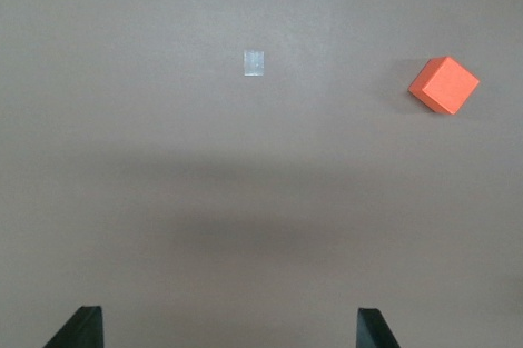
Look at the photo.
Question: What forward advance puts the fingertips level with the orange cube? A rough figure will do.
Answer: 0.34 metres

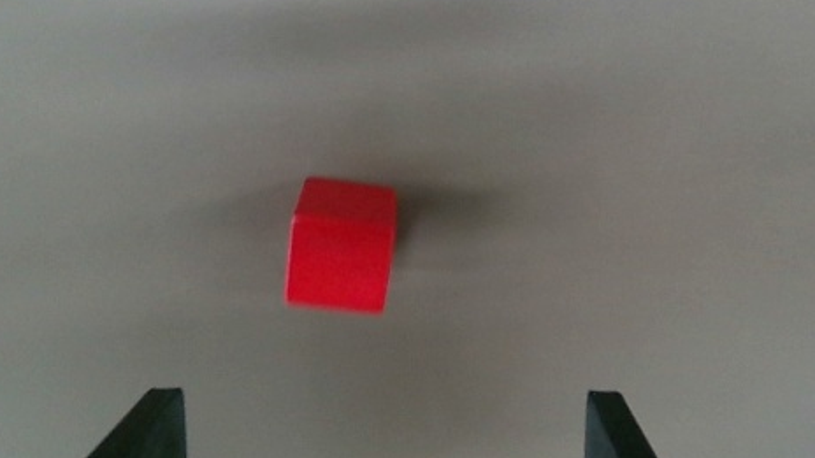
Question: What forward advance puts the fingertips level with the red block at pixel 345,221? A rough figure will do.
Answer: 0.16 metres

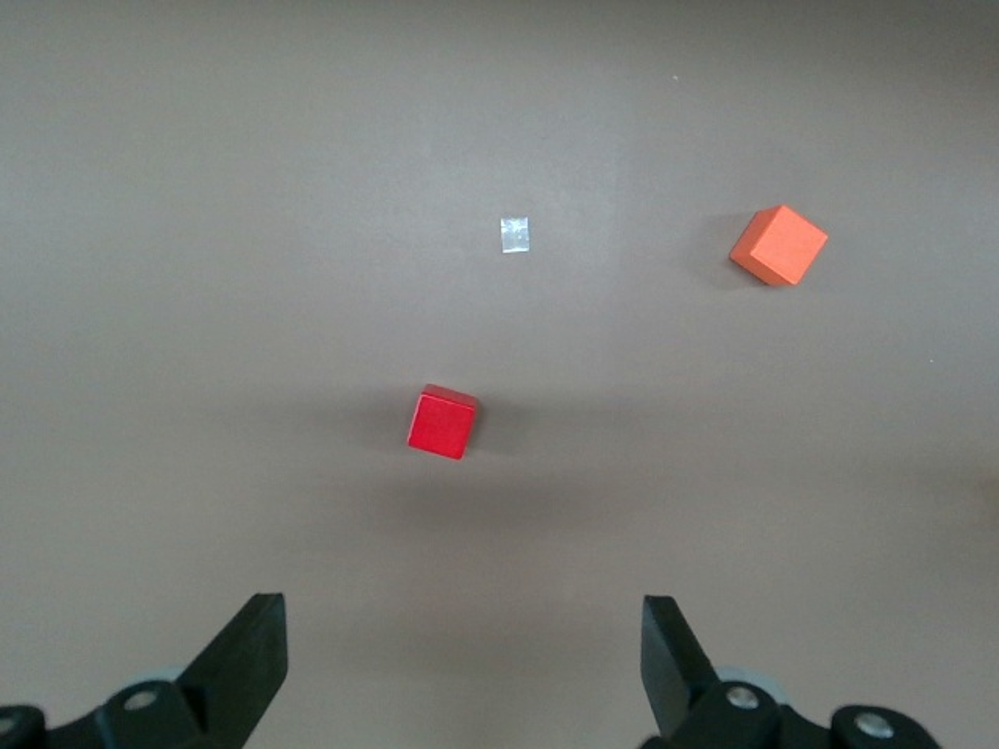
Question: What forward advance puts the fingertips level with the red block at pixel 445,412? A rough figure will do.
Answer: 0.35 metres

